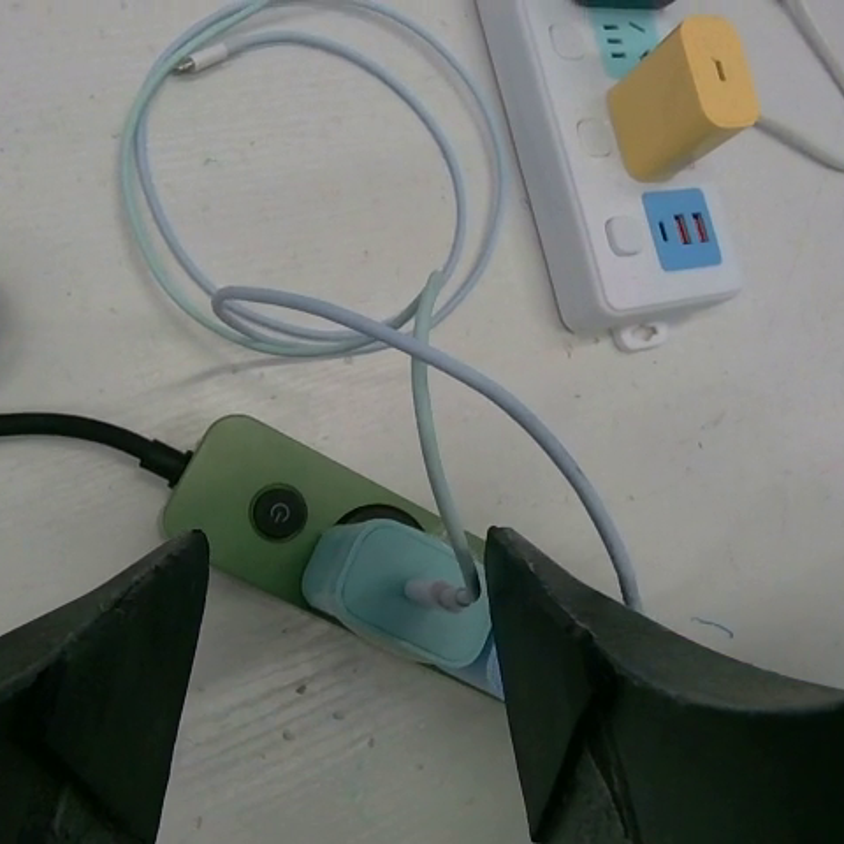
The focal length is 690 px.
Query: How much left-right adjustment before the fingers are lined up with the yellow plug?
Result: 0.115 meters right, roughly.
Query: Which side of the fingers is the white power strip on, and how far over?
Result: About 0.108 meters right.
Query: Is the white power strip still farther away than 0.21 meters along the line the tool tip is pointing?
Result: Nope.
